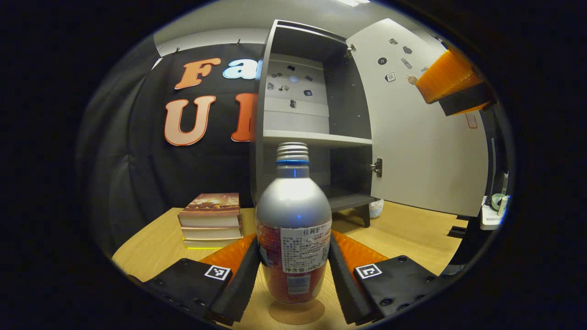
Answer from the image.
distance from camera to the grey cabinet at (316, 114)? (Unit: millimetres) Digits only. 637
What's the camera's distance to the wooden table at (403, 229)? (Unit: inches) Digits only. 14.0
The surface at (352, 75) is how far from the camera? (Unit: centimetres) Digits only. 45.8
